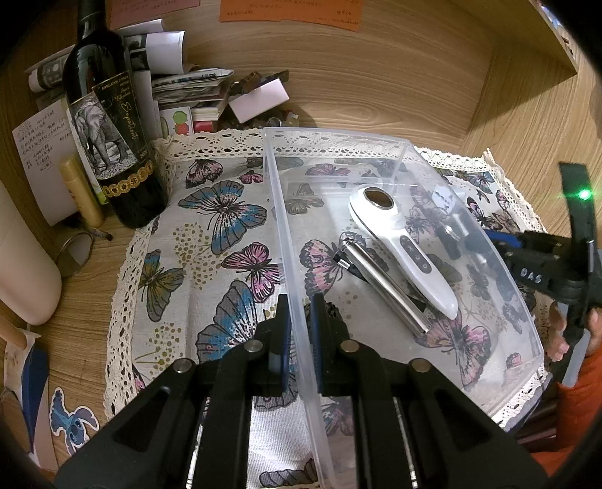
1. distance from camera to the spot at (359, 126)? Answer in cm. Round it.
37 cm
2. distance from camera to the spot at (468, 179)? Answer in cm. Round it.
35 cm
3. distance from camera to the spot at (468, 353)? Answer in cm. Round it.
15 cm
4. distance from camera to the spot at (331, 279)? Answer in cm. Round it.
19 cm
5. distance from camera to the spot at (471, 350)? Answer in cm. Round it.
15 cm
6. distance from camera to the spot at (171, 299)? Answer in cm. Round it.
16 cm
